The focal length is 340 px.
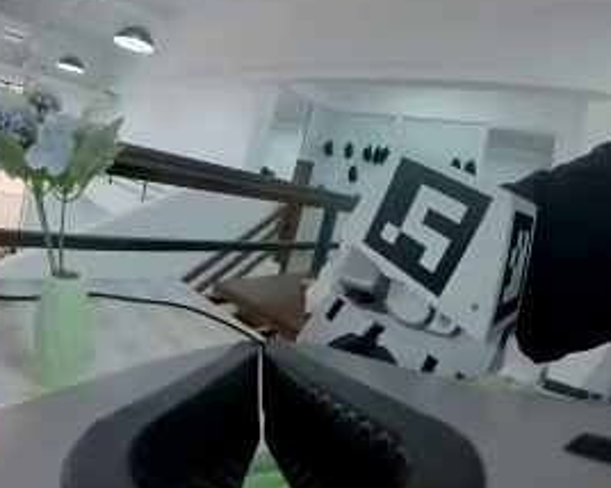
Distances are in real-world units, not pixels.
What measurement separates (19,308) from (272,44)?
3.982 metres

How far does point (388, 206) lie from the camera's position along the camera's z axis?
0.581ft

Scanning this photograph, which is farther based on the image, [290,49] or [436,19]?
[290,49]

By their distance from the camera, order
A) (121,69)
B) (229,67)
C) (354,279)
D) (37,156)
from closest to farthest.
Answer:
(354,279)
(37,156)
(229,67)
(121,69)

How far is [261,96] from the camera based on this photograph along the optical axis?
4088 mm

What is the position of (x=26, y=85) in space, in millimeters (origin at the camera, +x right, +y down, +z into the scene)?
(-251, -135, 229)

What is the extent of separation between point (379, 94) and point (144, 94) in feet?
12.553

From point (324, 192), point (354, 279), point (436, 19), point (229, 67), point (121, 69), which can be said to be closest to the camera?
point (354, 279)

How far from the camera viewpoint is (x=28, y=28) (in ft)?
12.386

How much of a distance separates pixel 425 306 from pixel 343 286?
0.044 m

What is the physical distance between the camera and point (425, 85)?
2.902 meters

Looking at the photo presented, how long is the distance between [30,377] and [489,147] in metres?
5.214

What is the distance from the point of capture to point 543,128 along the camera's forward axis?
3.797 meters

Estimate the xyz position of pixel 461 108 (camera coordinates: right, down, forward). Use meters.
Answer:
(2.022, -1.646, 4.040)

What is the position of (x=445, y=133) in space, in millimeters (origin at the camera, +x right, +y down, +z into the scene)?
(1938, -1443, 4446)

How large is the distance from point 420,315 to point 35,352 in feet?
1.195

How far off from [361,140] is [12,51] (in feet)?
19.399

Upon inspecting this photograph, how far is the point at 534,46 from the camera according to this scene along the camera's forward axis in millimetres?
2280

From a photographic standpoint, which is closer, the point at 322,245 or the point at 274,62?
the point at 322,245

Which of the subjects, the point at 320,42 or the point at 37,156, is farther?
the point at 320,42

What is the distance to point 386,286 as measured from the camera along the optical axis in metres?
0.183

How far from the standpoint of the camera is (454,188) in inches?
6.09

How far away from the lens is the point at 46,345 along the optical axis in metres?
0.290
